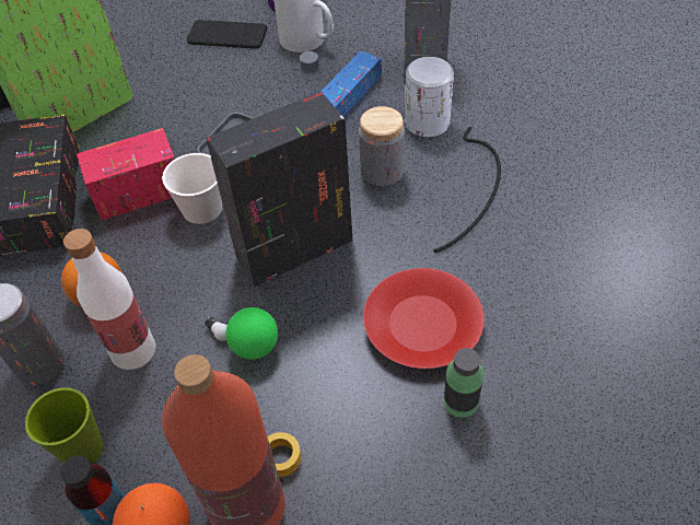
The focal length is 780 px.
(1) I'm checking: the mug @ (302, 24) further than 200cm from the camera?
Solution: No.
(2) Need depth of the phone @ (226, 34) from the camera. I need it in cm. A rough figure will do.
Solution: About 144cm from the camera.
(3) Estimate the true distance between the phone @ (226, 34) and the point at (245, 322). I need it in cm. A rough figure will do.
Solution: roughly 69cm
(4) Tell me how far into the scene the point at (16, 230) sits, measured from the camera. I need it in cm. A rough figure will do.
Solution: 111cm from the camera.
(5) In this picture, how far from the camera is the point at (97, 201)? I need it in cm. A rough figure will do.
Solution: Roughly 115cm from the viewpoint.
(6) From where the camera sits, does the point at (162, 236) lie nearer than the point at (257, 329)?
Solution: No.
